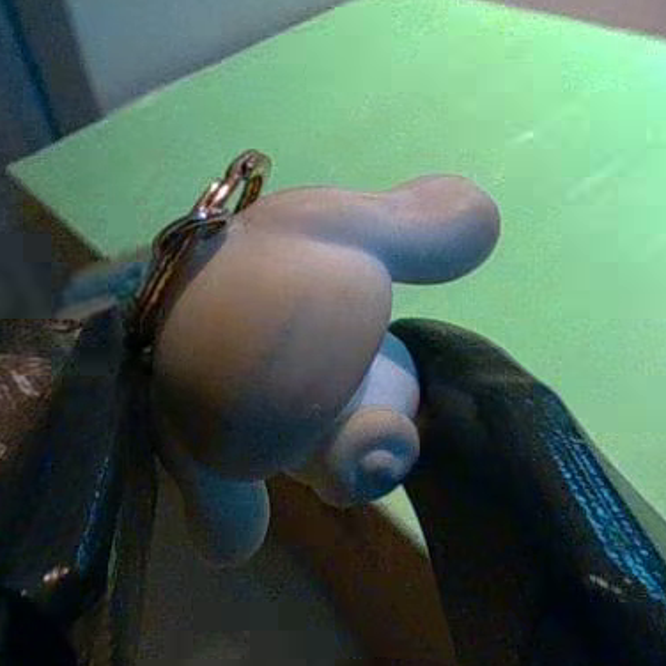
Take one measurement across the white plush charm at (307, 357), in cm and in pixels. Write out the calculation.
True span: about 3.3 cm
Edge pixels: (142, 297), (416, 398)
Apparent span = sqrt((416 - 142)^2 + (398 - 297)^2) = 292 px
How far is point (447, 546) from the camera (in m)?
0.079
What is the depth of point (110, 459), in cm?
6.6
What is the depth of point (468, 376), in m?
0.077
